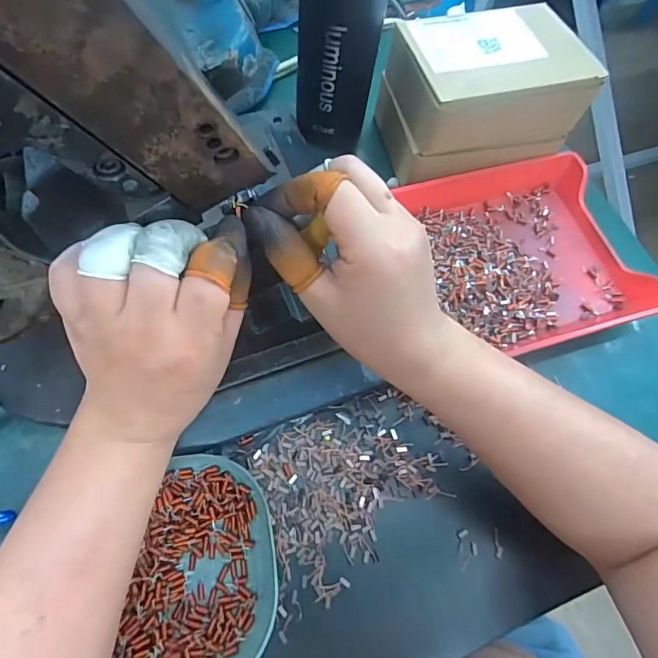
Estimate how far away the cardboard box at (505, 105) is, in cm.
44.7
